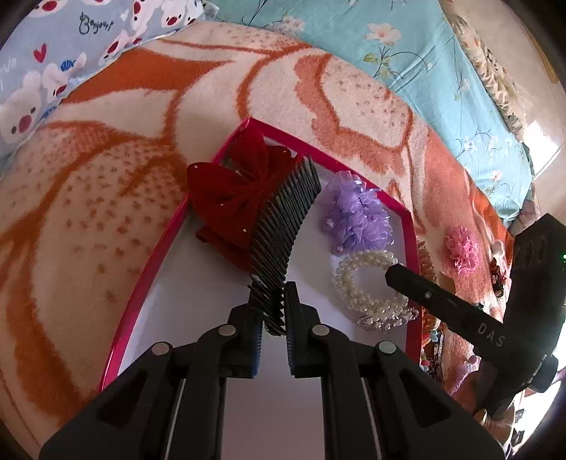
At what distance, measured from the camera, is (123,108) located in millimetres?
163

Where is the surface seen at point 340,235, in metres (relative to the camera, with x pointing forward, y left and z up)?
(0.176, -0.057, -0.004)

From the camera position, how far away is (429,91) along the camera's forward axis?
301mm

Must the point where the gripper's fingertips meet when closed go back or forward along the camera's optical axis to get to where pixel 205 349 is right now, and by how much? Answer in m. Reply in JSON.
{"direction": "back", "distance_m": 0.064}

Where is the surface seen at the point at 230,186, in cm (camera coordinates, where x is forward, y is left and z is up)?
(14.2, 2.8, 3.0)

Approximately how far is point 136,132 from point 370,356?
232 mm

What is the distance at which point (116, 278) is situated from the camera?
10.7 cm

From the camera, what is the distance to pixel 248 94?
0.235 meters

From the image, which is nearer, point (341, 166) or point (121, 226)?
point (121, 226)

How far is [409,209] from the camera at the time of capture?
0.959 feet

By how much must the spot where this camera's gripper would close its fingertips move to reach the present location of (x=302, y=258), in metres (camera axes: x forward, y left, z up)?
(0.034, -0.024, 0.014)

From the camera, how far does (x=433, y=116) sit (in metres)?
0.346

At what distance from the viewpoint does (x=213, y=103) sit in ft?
0.694

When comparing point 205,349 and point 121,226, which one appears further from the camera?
point 121,226

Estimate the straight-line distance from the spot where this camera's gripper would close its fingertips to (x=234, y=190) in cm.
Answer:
6.8

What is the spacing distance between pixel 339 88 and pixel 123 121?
0.328 m

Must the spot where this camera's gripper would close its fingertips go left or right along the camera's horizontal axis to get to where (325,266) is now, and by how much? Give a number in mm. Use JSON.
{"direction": "right", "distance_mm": 43}

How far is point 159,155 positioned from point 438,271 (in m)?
0.347

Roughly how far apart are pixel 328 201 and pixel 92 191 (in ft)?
0.654

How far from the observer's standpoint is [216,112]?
20.8 centimetres

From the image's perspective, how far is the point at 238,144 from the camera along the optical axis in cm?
16.7

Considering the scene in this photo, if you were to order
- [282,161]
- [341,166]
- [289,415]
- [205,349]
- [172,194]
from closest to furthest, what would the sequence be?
[205,349] < [289,415] < [172,194] < [282,161] < [341,166]

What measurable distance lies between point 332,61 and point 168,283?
0.411 meters

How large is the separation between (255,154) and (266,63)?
0.711ft

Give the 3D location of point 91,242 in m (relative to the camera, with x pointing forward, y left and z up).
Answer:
(0.108, 0.121, -0.008)

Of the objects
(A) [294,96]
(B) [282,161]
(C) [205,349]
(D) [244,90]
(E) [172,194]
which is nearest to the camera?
(C) [205,349]

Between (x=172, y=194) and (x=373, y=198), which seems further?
(x=373, y=198)
